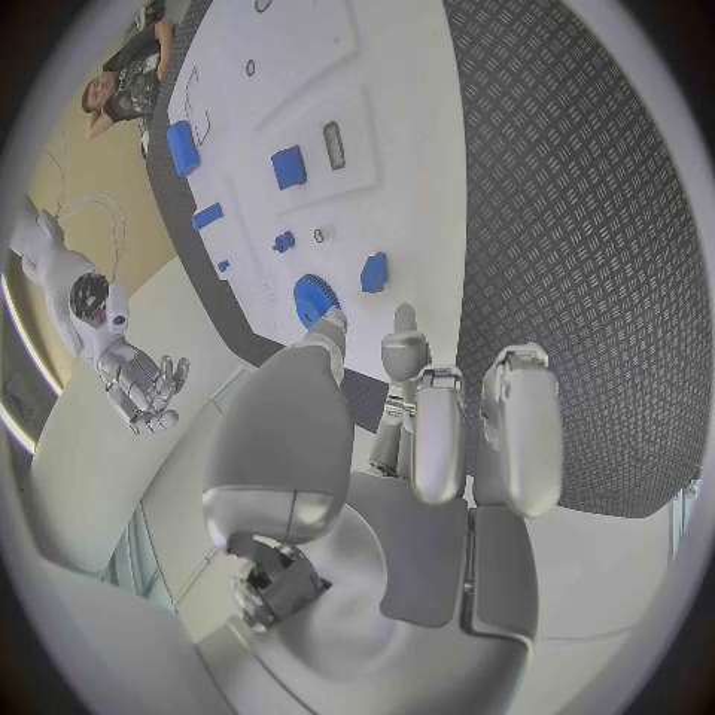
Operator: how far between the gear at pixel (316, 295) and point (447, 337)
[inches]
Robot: Approx. 4.6 in
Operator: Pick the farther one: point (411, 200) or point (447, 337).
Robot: Point (447, 337)
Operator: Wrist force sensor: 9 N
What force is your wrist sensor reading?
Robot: My wrist force sensor reads 9 N.
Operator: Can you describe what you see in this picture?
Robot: My robotic hand is held near a white board with blue parts on it, including a gear, while another robotic hand is at the left and a person is in the background.
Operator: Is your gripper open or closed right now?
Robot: Open, holding nothing
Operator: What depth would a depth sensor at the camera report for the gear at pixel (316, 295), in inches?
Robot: Approx. 7.0 in
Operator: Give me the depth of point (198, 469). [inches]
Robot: Approx. 33.7 in
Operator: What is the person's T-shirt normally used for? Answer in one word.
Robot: Clothing
